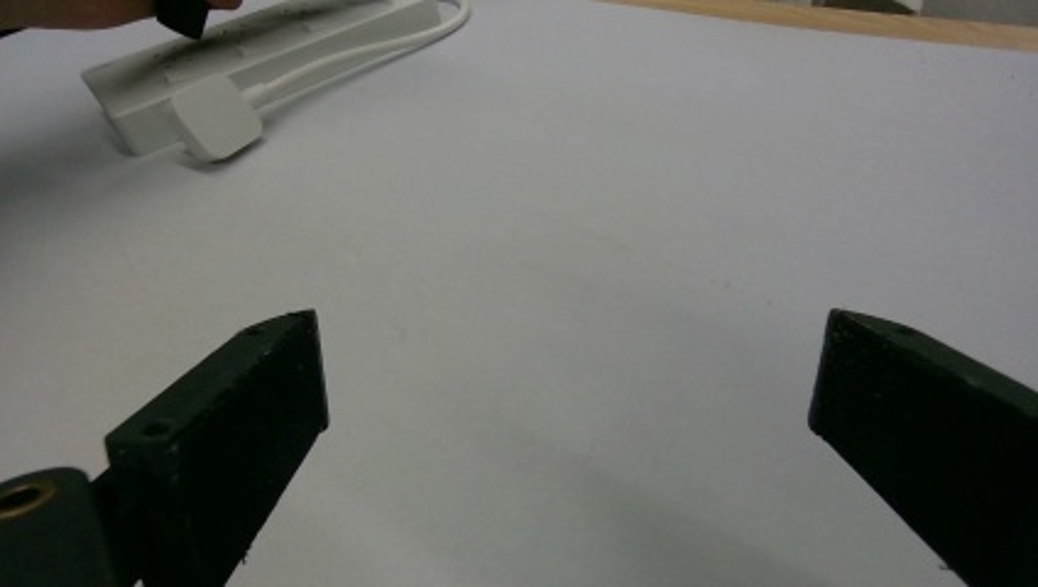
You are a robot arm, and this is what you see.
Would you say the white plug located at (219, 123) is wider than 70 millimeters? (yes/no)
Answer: no
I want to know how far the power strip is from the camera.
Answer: ~297 millimeters
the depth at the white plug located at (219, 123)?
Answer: ~271 millimeters
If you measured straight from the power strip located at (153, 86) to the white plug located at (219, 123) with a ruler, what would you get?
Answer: ~65 millimeters
